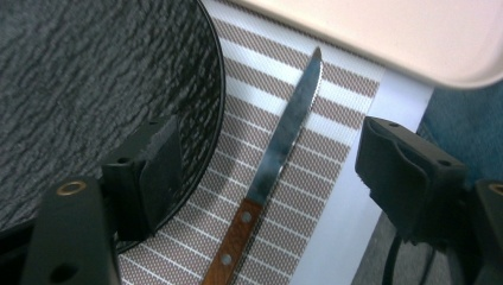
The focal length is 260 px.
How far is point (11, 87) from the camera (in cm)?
17.9
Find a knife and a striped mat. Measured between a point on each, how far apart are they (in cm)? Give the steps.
Knife: pixel (269, 172), depth ≈ 16.1 cm
Striped mat: pixel (332, 94), depth ≈ 16.7 cm
Offset across the image ≈ 6.5 cm
Depth offset = 16.7 - 16.1 = 0.6 cm
Total distance = √(offset across the image² + depth offset²) = √(6.5² + 0.6²) = 6.5 cm
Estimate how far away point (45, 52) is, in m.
0.179
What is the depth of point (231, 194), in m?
0.165
